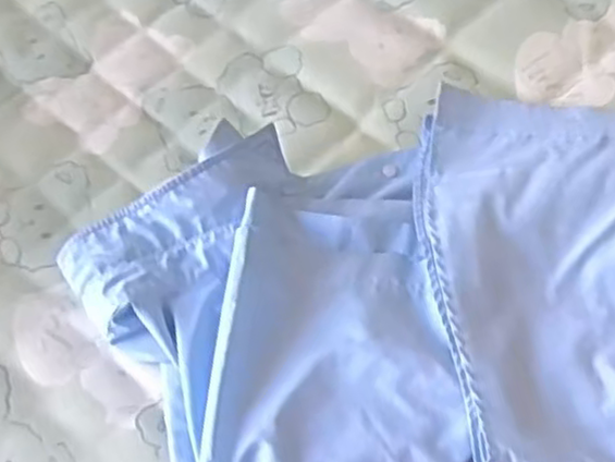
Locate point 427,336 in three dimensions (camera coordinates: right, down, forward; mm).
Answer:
(82, 71, 511)

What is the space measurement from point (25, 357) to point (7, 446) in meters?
0.066

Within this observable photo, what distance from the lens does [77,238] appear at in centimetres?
58.5

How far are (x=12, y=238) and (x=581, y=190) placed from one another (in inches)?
17.60

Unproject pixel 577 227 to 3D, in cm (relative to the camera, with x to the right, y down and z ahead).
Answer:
(19.8, -0.4, 53.7)

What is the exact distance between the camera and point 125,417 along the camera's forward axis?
565 mm

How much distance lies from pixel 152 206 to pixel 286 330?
135 mm

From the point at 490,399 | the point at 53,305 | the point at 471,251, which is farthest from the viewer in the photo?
the point at 53,305

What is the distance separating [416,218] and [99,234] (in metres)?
0.224

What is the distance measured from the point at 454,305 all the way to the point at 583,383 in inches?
4.05

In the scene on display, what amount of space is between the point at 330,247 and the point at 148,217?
0.424ft

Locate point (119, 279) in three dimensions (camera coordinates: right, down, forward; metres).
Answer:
(-0.124, 0.035, 0.557)

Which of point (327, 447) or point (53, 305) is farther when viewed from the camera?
point (53, 305)

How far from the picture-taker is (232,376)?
503 mm

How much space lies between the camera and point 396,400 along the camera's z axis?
488mm

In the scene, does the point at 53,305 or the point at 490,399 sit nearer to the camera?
the point at 490,399

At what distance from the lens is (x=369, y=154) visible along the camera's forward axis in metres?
0.635

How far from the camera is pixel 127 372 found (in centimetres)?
58.7

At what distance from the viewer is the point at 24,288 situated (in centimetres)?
63.8

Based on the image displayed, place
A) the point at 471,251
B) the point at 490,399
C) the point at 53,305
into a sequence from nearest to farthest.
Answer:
the point at 490,399, the point at 471,251, the point at 53,305

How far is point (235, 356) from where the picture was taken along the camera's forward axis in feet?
1.665

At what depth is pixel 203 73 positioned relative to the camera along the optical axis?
0.708m
